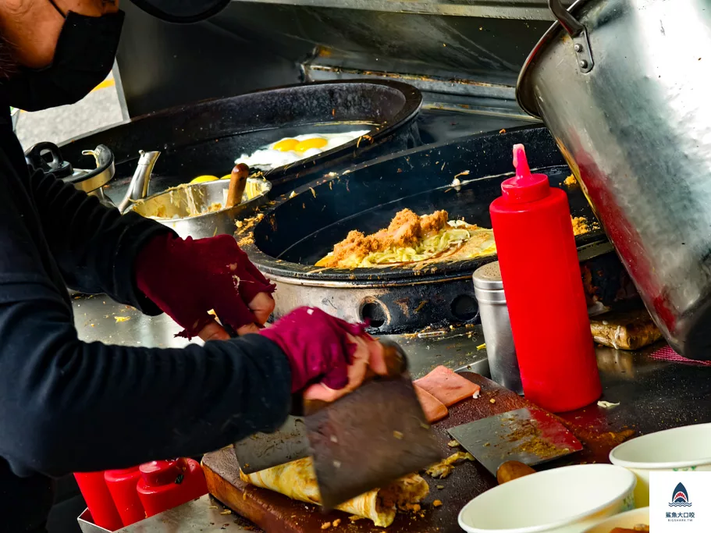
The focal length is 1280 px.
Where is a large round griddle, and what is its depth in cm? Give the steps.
Position in the image: (378, 205)
Edge pixels: (269, 274), (569, 171)
Size in pixels = √((569 − 269)² + (274 − 171)²) = 317 px
Physical size ≈ 41.4 cm
Depth = focal length × physical size ÷ size in pixels = 1280 × 41.4 ÷ 317 = 167.2 cm
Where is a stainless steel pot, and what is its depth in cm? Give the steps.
Position in the image: (201, 207)
Edge pixels: (128, 209), (267, 200)
Size in pixels = √((267 − 128)² + (209 − 200)²) = 139 px
Physical size ≈ 19.8 cm
Depth = focal length × physical size ÷ size in pixels = 1280 × 19.8 ÷ 139 = 182.3 cm
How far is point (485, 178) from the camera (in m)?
1.742
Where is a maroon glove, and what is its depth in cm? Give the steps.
Position in the image: (200, 280)
Edge pixels: (136, 263), (272, 305)
Size in pixels = √((272 − 136)² + (305 − 263)²) = 142 px
Physical size ≈ 12.7 cm
Depth = focal length × physical size ÷ size in pixels = 1280 × 12.7 ÷ 142 = 114.5 cm
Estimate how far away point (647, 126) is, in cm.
100.8
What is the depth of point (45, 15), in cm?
95.9
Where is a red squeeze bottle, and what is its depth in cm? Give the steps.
Position in the image: (548, 303)
Edge pixels: (517, 144), (567, 409)
Size in pixels = √((567 − 517)² + (409 − 144)²) = 270 px
Physical size ≈ 23.7 cm
Depth = focal length × physical size ÷ size in pixels = 1280 × 23.7 ÷ 270 = 112.4 cm
